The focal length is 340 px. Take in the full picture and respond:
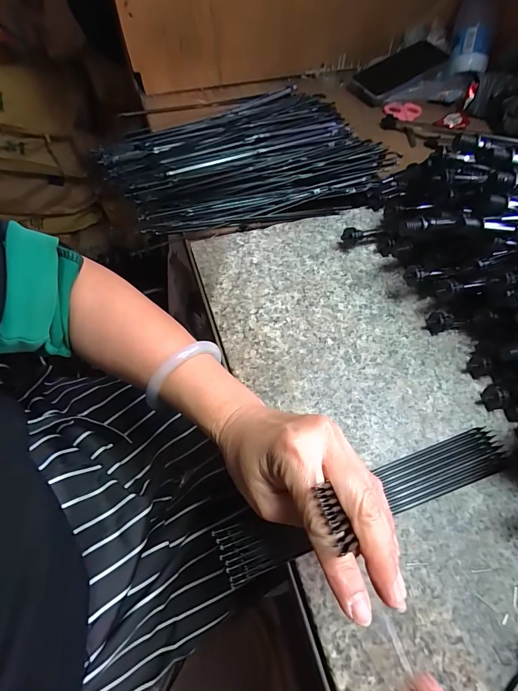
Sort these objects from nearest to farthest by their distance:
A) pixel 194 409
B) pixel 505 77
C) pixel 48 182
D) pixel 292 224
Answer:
pixel 194 409, pixel 292 224, pixel 505 77, pixel 48 182

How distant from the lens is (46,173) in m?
1.06

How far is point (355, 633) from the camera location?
0.748 ft

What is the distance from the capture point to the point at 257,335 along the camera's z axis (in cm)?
33.3

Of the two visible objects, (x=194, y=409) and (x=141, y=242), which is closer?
(x=194, y=409)

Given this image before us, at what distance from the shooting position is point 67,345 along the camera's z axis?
28.3cm

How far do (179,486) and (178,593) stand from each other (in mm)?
109

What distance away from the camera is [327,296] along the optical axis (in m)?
0.36

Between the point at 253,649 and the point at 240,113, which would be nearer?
the point at 240,113

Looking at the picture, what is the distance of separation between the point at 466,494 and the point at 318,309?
202 mm

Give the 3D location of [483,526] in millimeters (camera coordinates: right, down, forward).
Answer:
(170, 138, 262)

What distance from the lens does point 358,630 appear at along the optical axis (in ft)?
0.75

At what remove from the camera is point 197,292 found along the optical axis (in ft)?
2.71

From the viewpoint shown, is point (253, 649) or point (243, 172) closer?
point (243, 172)

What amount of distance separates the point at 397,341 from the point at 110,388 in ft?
1.13

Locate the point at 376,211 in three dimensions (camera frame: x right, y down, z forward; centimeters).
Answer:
(14.6, -16.6, 42.7)

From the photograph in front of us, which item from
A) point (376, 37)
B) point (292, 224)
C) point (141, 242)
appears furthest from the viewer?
point (141, 242)

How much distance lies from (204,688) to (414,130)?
120.9 cm

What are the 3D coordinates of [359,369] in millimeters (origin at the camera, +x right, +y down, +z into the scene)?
(94, 22, 320)

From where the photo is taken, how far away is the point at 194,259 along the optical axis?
377 mm

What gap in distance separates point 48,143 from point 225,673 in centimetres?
142.2

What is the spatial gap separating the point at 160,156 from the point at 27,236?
208 mm

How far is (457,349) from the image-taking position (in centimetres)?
33.7
